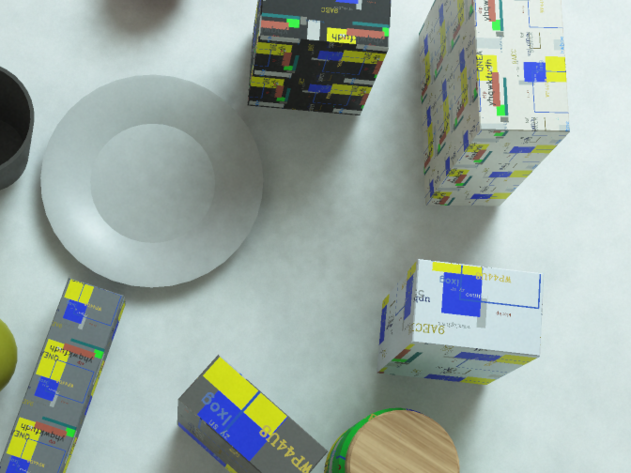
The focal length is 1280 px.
I'd like the distance from the camera to the point at (13, 142). No need to be exact. Answer: Depth: 103 cm.
need distance the point at (120, 110) to the point at (104, 58)
No need to be exact. Answer: Estimated: 5 cm.
Estimate how far from the lens the box at (317, 53) is. No need to be exact. Answer: Its depth is about 95 cm.
So how far is the point at (13, 142) from the point at (289, 241)? No need to be exact. Answer: Close to 24 cm.
Find the distance between the plate at (151, 180) and the camera. No need to be exact. Answer: 104 cm.
